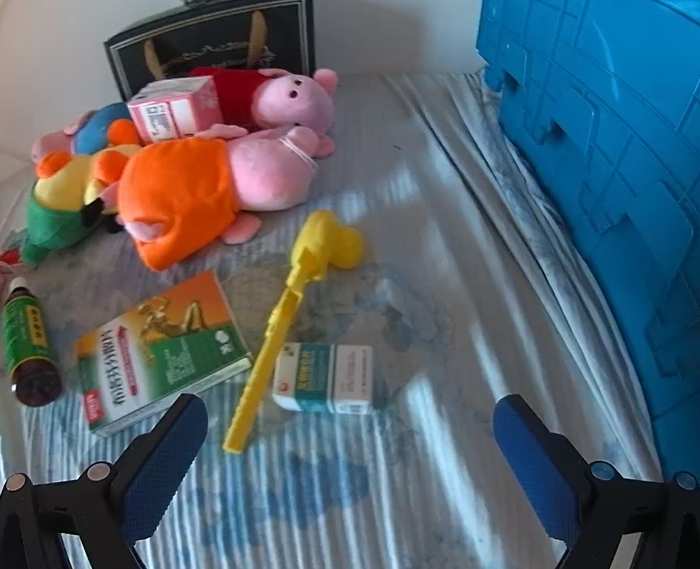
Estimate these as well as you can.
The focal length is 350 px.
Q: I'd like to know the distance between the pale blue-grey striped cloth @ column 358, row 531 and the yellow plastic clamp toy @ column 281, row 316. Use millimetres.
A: ~146 millimetres
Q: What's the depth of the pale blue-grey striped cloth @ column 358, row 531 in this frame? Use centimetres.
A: ~17.0 centimetres
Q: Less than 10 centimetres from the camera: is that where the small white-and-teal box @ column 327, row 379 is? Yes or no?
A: no
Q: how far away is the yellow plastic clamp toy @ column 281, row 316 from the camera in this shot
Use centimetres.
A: ~22.2 centimetres
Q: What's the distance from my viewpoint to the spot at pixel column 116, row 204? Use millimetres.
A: ~259 millimetres
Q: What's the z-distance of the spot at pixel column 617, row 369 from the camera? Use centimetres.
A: ~21.0 centimetres
